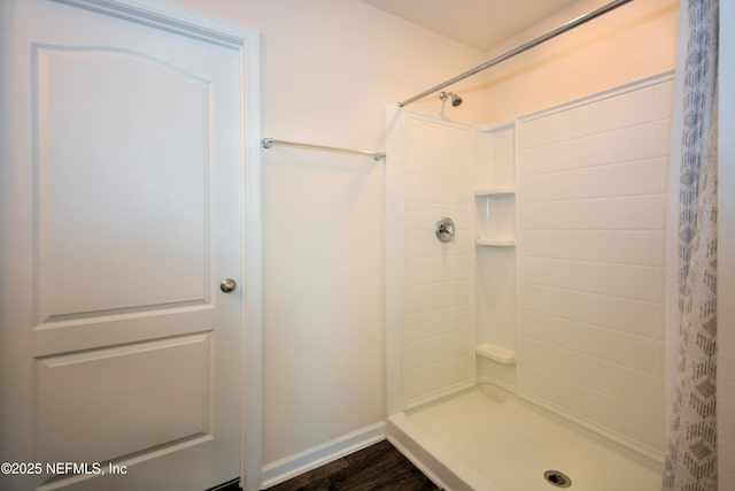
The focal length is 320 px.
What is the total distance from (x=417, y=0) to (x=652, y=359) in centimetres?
211

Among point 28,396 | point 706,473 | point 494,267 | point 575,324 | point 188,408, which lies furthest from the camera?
point 494,267

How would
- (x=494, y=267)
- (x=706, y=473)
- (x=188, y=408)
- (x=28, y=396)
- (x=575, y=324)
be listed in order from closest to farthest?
(x=706, y=473) < (x=28, y=396) < (x=188, y=408) < (x=575, y=324) < (x=494, y=267)

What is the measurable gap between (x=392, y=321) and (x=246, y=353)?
79cm

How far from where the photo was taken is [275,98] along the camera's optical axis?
150cm

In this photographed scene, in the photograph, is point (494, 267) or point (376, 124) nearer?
point (376, 124)

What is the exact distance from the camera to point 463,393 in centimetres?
214

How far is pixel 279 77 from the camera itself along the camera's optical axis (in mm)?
1511

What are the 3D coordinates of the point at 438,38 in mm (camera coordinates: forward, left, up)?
(2027, -442, 1295)

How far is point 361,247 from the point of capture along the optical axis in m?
1.77

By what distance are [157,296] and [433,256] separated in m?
1.44

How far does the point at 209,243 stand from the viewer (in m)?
1.42

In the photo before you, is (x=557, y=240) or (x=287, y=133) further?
(x=557, y=240)

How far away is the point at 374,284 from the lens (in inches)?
72.0

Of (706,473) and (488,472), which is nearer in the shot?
(706,473)

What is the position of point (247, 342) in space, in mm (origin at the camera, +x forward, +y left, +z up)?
(1455, 540, -434)

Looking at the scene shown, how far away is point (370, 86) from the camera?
1768 mm

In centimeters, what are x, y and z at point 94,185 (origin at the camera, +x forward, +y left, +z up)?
(121, 102, 22)

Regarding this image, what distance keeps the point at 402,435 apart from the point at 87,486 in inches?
53.4

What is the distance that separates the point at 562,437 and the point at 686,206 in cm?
139

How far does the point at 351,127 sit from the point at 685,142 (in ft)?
4.29

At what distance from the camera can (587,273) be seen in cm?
170

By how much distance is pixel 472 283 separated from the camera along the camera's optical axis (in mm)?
2178
